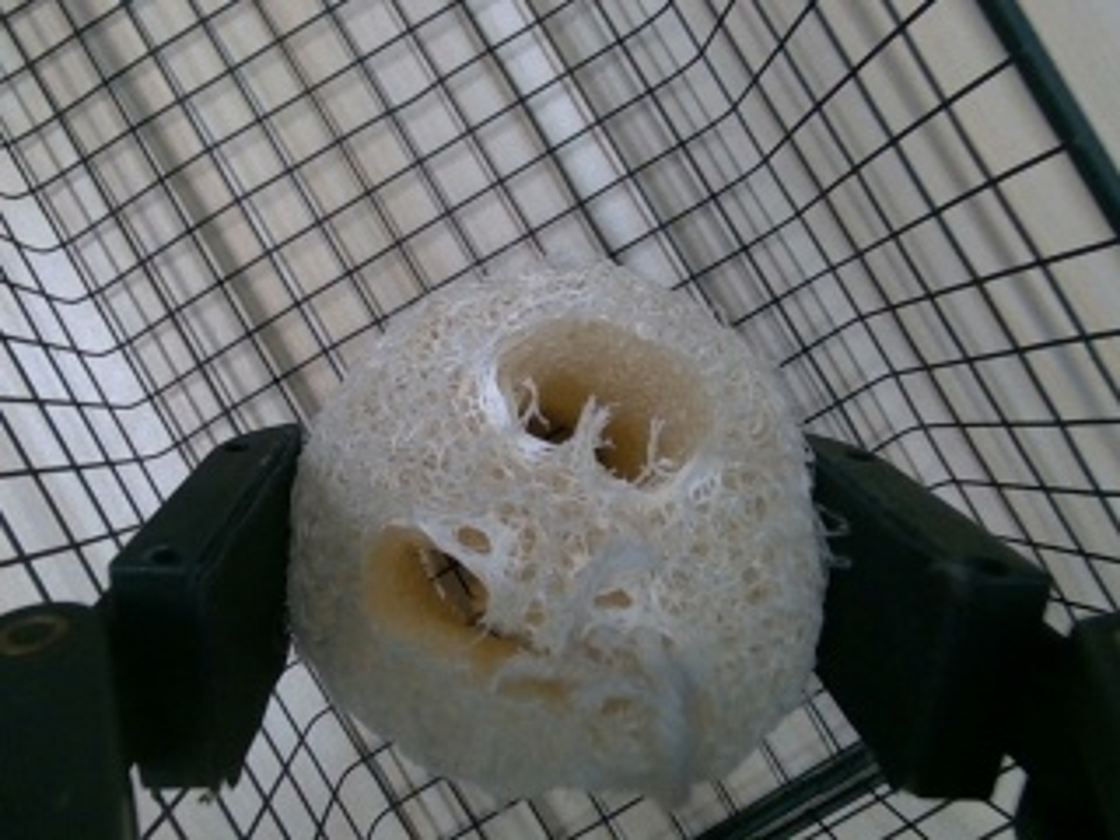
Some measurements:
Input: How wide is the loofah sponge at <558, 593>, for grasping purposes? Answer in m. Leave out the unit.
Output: 0.056
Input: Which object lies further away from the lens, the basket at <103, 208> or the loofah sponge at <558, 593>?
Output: basket
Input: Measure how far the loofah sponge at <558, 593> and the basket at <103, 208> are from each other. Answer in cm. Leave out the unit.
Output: 14.5
